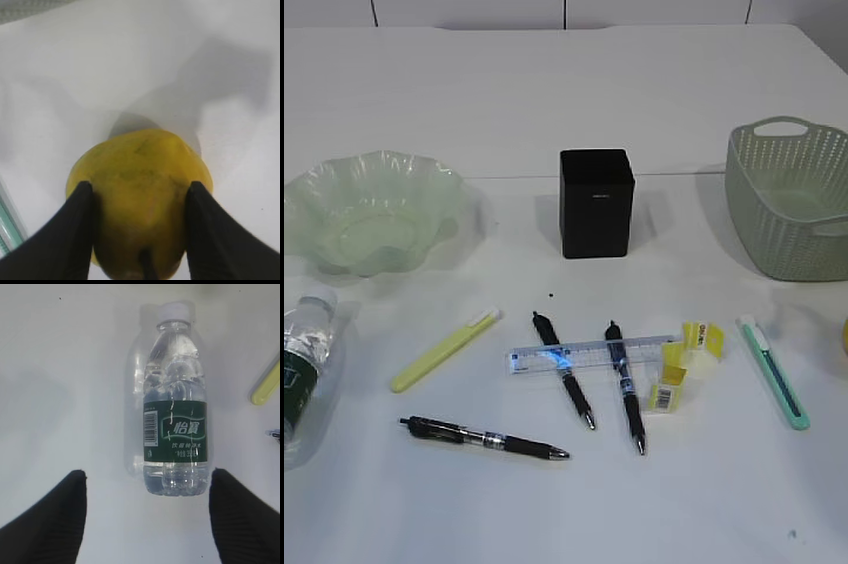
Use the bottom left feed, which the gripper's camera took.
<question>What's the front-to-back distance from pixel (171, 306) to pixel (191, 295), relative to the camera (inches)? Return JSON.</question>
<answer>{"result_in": 1.7}</answer>
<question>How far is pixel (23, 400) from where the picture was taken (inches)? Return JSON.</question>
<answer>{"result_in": 11.7}</answer>
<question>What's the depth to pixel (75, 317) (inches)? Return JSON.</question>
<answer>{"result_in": 12.0}</answer>
